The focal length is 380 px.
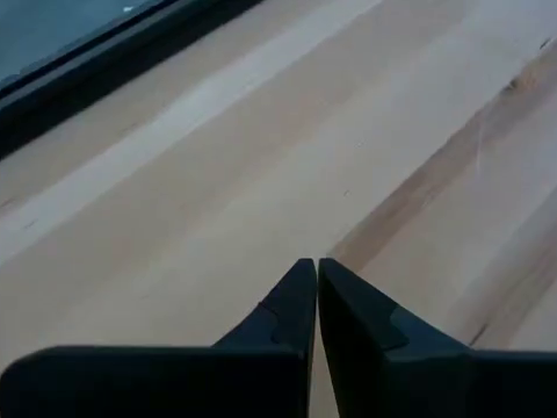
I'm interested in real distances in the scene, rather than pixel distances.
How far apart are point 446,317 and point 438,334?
80 millimetres

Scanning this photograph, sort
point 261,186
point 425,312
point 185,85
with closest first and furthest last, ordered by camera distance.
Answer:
point 425,312
point 261,186
point 185,85

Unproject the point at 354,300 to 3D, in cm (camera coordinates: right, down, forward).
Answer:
(1.6, 1.9, 7.7)

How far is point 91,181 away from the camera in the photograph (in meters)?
0.177

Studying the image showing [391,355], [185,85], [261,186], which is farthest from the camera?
[185,85]

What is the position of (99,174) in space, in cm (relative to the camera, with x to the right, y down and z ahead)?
(-8.5, -1.6, 17.9)

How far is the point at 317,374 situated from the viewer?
0.423 ft

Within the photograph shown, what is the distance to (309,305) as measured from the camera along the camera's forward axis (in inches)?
2.90

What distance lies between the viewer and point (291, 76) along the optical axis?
0.680ft

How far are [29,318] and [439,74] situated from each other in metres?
0.222

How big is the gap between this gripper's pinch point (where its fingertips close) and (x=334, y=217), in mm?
53

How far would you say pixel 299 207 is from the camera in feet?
0.533

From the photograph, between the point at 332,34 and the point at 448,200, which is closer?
the point at 448,200

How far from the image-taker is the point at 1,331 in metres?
0.142

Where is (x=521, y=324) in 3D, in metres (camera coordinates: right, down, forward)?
(0.086, 0.041, 0.131)

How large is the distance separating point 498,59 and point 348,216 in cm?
13.3

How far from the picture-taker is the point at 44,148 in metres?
0.190

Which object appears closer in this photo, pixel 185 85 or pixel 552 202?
pixel 552 202

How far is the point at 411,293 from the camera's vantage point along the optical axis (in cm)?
13.9

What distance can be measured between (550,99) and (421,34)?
3.07 inches

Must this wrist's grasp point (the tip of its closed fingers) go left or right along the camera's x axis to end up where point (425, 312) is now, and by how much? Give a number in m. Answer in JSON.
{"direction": "right", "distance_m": 0.042}

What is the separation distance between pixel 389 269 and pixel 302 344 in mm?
94

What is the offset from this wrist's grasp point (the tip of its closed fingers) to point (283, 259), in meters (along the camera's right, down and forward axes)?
(-0.009, 0.000, 0.041)

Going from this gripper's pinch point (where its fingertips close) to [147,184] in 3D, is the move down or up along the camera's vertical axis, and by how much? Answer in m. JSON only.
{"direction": "up", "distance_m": 0.032}

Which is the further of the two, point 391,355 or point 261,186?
point 261,186

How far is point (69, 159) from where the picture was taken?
185mm

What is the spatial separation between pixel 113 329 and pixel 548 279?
0.164 metres
